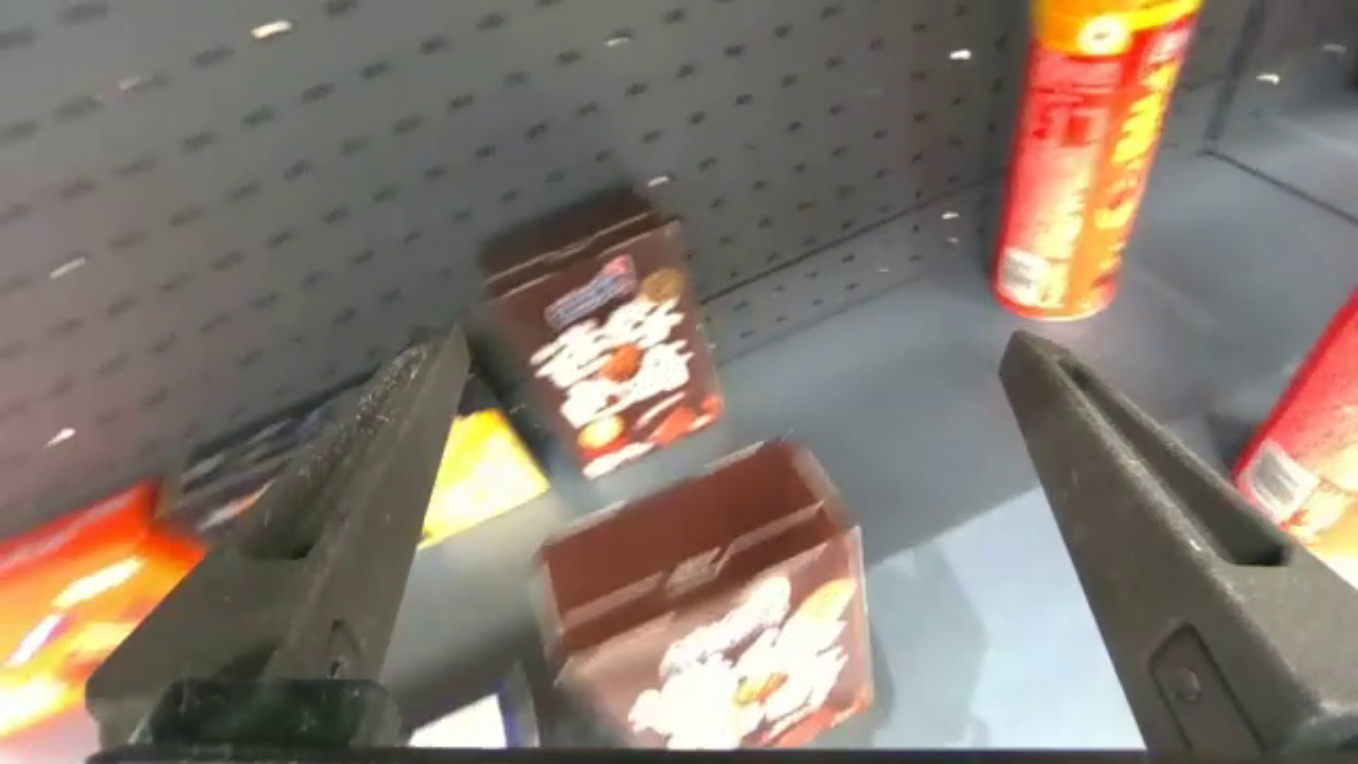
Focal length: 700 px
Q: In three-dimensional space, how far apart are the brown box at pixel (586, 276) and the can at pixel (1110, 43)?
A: About 24.8 centimeters
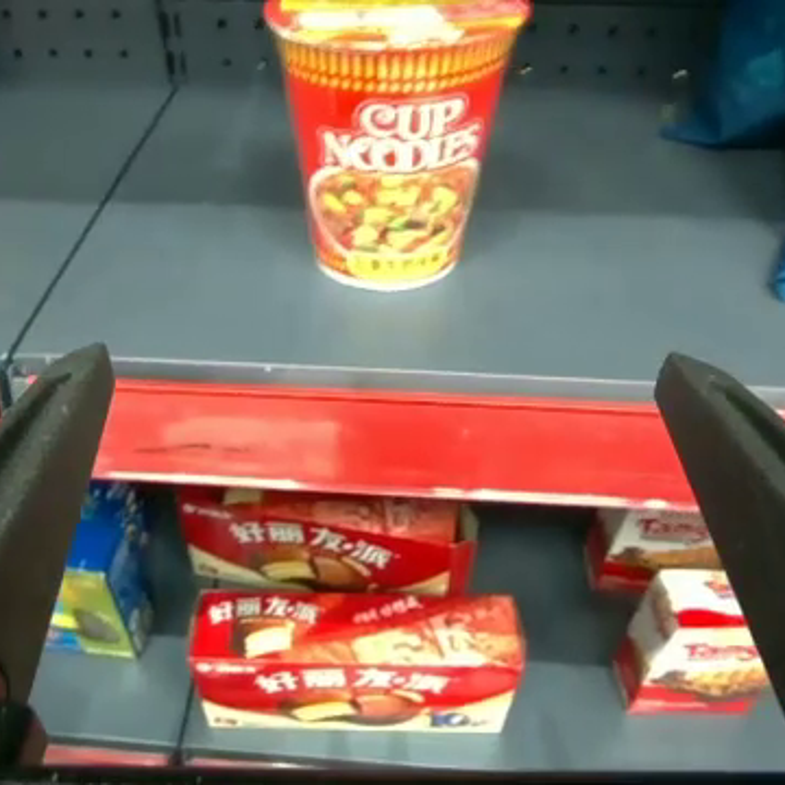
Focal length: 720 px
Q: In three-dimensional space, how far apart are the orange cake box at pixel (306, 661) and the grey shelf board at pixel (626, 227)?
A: About 35.3 centimeters
